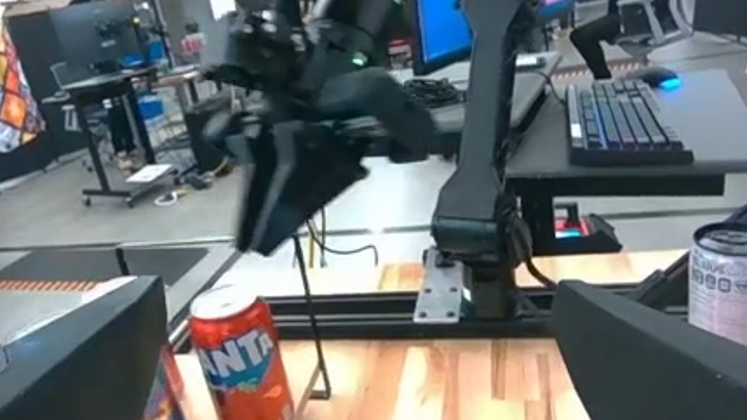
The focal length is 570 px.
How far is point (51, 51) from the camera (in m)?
5.497
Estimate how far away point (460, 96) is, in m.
1.050
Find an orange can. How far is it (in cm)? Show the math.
Location: (241, 384)
Edges: (205, 375), (279, 351)
Size in pixels = sqrt((279 - 205)^2 + (375 - 351)^2) = 78 px
Real size: about 6.2 cm
Distance = focal length * real size / size in pixels = 570 * 6.2 / 78 = 45.3 cm
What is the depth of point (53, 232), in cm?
403.8
